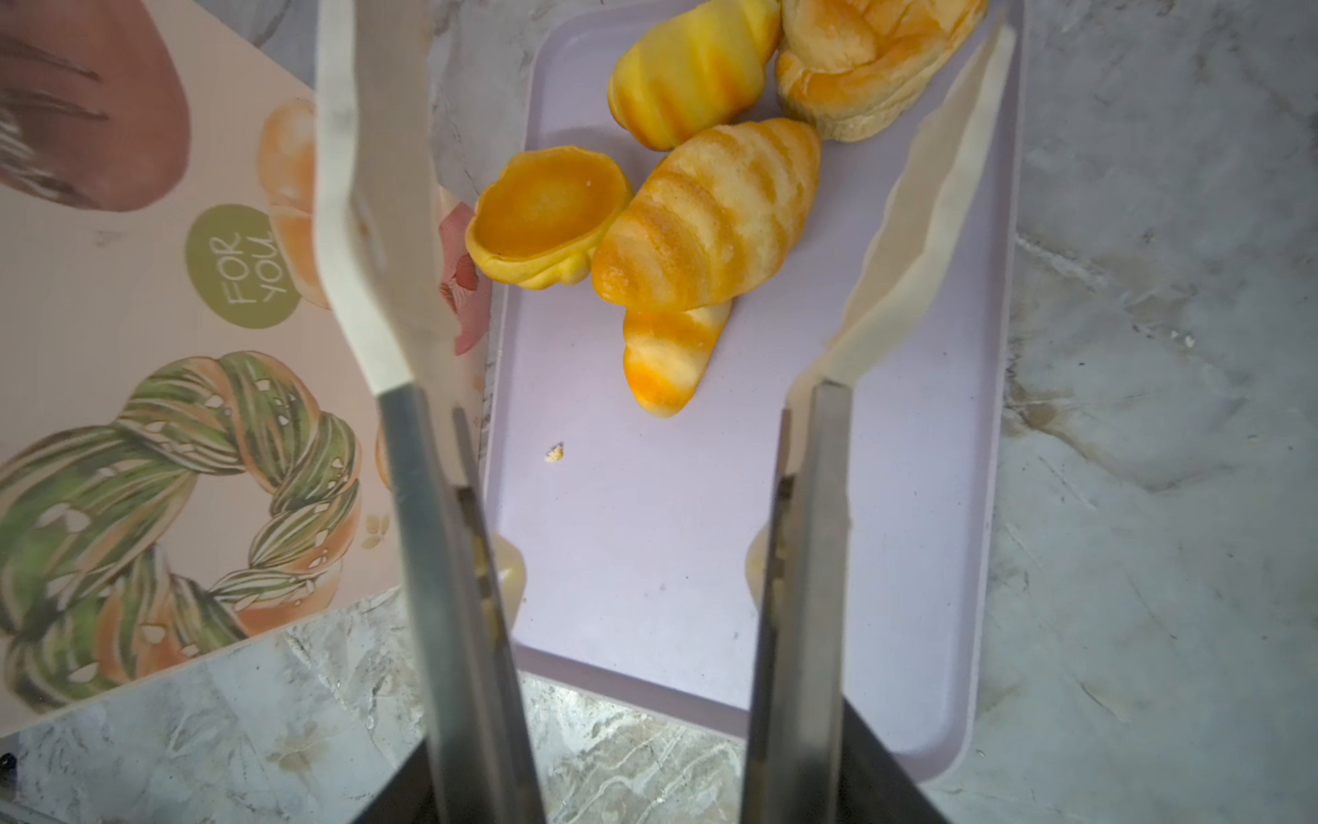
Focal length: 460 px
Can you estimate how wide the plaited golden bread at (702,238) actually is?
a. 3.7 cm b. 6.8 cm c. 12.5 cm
b
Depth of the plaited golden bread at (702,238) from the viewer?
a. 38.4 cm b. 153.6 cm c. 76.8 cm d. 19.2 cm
d
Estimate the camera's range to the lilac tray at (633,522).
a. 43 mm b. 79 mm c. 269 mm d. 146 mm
c
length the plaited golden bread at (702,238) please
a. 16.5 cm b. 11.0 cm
b
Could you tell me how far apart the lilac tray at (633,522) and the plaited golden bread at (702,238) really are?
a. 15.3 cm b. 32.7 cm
a
